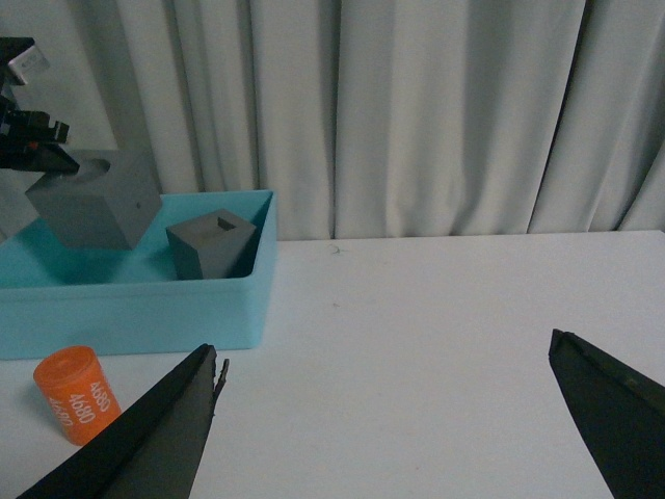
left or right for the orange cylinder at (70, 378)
left
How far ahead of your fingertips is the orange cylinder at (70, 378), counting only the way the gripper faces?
0.173 meters
